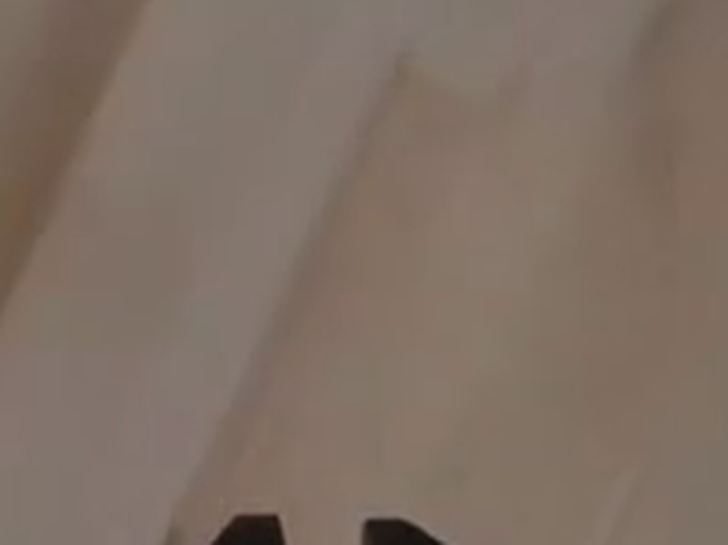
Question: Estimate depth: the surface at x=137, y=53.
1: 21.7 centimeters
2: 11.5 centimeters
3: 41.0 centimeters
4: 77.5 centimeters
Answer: 1

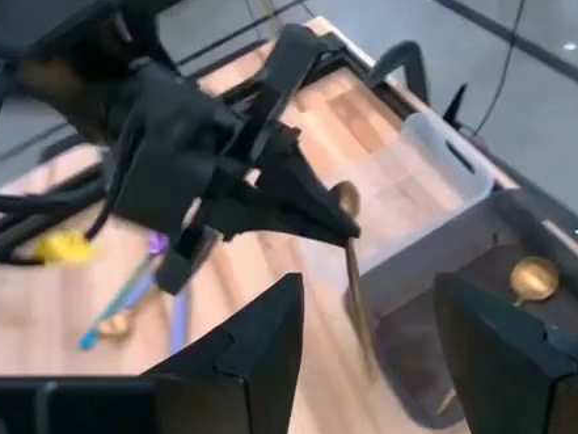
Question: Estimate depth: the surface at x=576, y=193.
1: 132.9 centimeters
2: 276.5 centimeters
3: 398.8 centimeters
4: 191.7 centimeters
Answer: 1

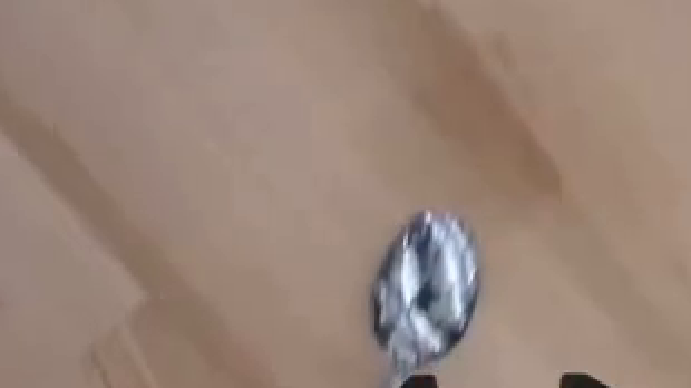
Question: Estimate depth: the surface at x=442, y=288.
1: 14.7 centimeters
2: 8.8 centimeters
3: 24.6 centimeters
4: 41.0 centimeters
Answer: 3

